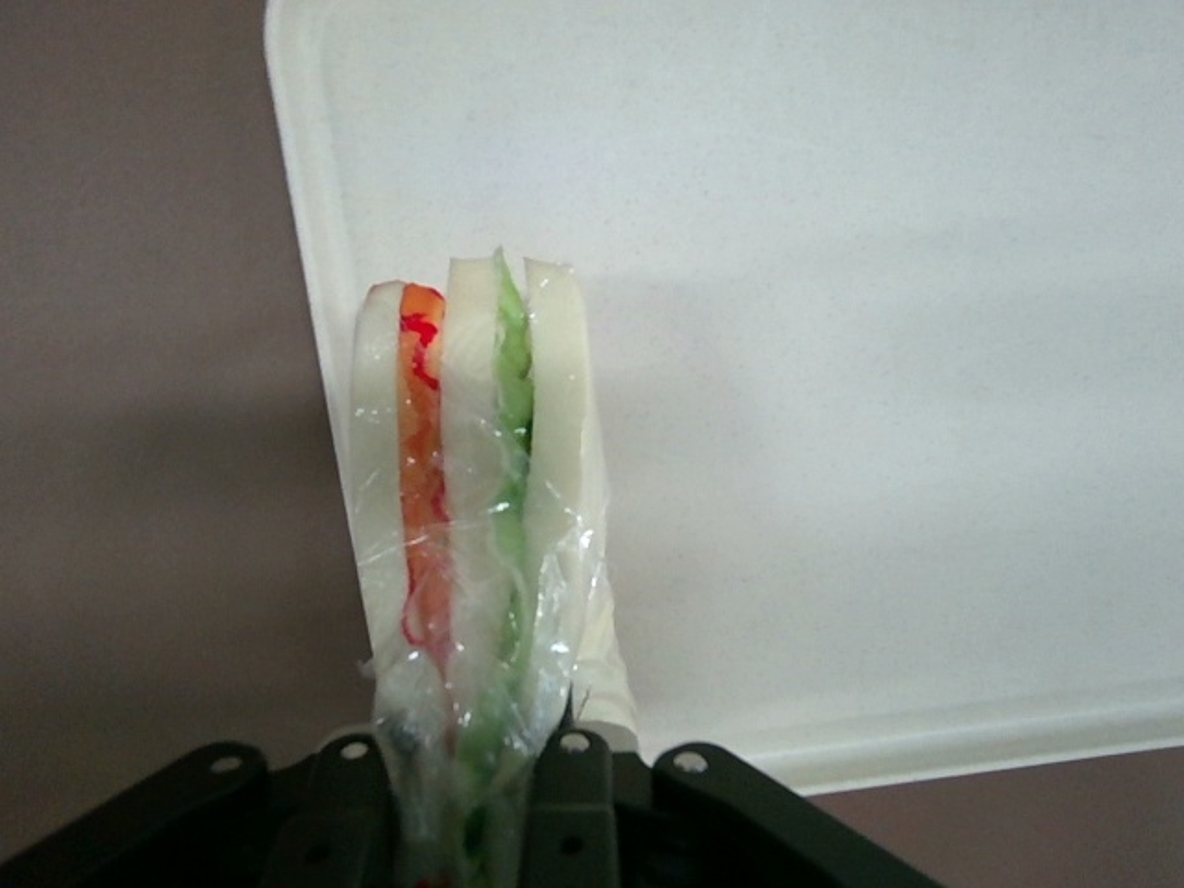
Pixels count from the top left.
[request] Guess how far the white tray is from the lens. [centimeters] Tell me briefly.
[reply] The white tray is at a depth of 21.3 cm.
